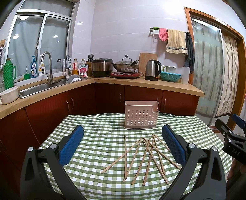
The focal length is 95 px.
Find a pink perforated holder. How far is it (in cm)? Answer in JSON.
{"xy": [141, 114], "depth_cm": 46.6}
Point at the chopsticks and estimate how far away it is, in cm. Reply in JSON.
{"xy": [143, 158], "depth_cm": 30.9}
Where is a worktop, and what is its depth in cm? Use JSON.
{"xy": [100, 130], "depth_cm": 47.3}
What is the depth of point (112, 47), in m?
1.381
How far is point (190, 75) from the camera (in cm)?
104.0
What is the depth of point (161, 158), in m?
0.296
